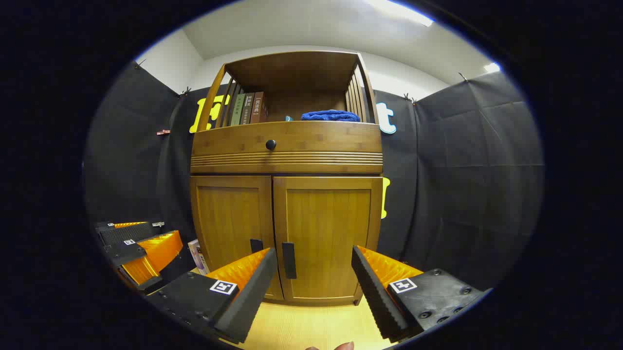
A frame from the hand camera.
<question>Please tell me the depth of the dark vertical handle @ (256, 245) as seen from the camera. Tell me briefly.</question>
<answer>13.4 inches.</answer>
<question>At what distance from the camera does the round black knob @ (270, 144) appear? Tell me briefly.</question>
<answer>Somewhere near 14.2 inches.</answer>
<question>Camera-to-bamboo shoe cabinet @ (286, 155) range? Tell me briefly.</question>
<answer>14.8 inches from the camera.</answer>
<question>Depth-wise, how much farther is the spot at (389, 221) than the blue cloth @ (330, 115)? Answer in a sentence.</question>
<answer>I'd say 21.6 inches.</answer>
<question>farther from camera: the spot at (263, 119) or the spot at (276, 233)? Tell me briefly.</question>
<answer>Probably the spot at (263, 119).</answer>
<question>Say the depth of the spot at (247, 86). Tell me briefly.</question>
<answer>Approximately 26.0 inches.</answer>
